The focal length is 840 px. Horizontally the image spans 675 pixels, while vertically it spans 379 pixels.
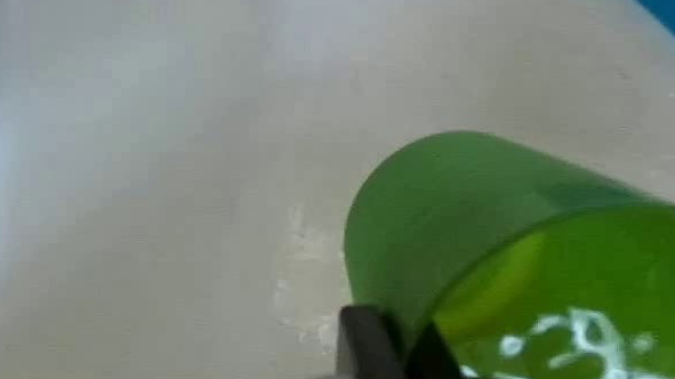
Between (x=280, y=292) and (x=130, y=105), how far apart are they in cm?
11.8

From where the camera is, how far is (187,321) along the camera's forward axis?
33.2 centimetres

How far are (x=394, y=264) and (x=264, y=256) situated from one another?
0.183m

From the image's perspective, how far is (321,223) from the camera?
13.53 inches

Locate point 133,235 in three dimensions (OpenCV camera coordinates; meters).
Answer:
(-0.069, 0.015, 0.278)

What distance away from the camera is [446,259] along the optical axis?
0.154 m

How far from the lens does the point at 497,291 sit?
0.681ft

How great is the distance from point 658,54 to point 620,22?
0.017m

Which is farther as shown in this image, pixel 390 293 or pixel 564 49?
pixel 564 49

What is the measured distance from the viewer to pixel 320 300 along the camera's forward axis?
1.132 feet

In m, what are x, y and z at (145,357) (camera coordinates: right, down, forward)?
(-0.072, 0.064, 0.307)

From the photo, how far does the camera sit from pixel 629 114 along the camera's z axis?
12.44 inches

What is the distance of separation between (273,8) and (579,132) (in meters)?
0.122

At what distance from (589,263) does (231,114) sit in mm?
167

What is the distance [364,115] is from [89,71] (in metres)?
0.127

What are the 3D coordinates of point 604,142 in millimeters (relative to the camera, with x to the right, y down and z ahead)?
(94, -16, 319)

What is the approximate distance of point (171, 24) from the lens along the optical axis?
0.279 m

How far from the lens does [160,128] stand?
282 millimetres

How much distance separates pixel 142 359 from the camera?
305 millimetres
